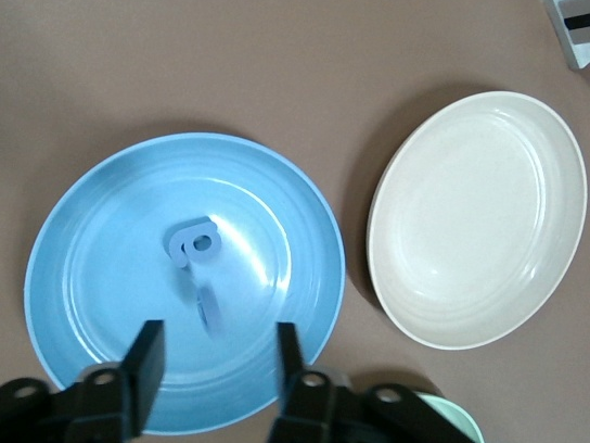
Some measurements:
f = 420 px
Answer with one object name: which is closer to the gripper's fingertips, the beige-pink plate @ [482, 216] or the round blue plate @ [103, 214]?
=> the round blue plate
Consider the round blue plate @ [103, 214]. Is the small blue letter @ [192, 243] to its right or its left in the image?
=> right
Would the gripper fingertips undershoot the small blue letter @ [192, 243] given a forward move of 7 cm? Yes or no?
=> yes
